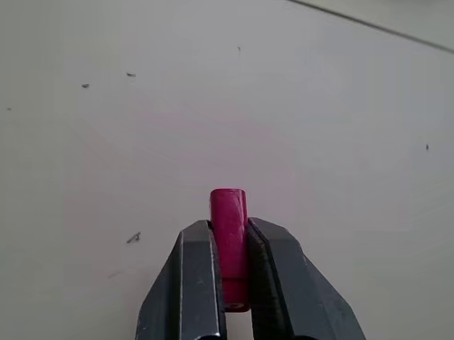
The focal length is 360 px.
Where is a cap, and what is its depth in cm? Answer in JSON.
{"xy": [229, 232], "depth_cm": 9.3}
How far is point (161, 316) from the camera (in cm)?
6.6
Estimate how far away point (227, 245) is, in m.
0.091
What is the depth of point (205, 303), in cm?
6.4
